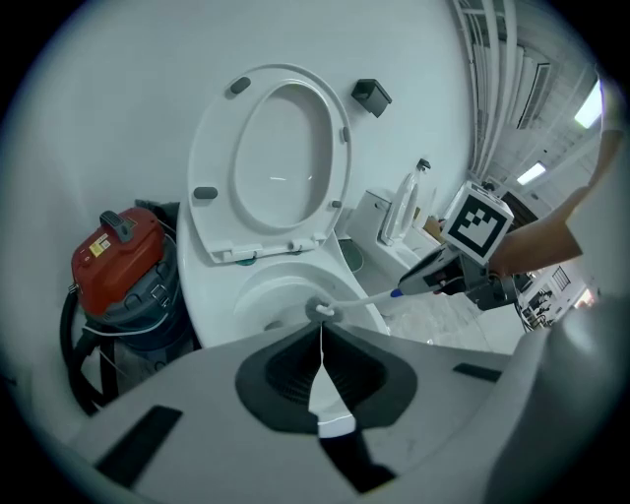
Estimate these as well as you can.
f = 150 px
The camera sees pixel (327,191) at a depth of 0.366 meters.
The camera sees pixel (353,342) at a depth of 0.071 meters.
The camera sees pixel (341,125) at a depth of 0.306 meters.
